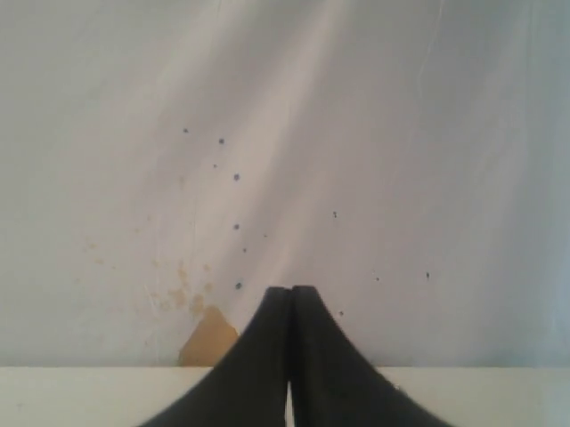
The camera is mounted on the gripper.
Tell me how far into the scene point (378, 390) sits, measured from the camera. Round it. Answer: Roughly 7 centimeters.
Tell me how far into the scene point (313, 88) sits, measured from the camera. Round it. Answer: Roughly 66 centimeters.
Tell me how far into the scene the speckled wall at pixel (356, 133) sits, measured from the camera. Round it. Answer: Roughly 68 centimeters.
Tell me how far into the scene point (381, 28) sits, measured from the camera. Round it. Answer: Roughly 65 centimeters.
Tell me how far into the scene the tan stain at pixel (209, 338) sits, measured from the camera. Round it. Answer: Roughly 71 centimeters.
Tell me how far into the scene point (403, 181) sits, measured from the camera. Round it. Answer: Roughly 70 centimeters.
